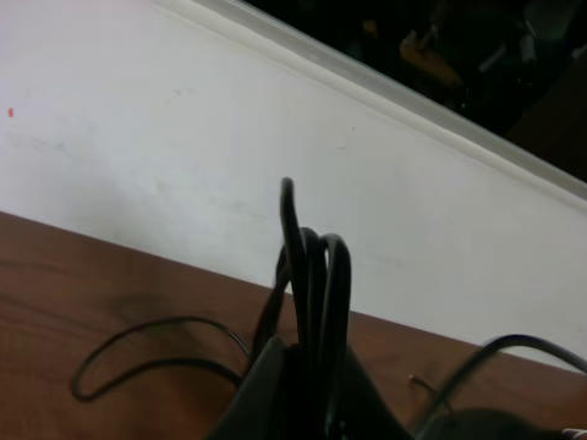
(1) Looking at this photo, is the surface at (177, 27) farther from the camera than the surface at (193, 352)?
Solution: No
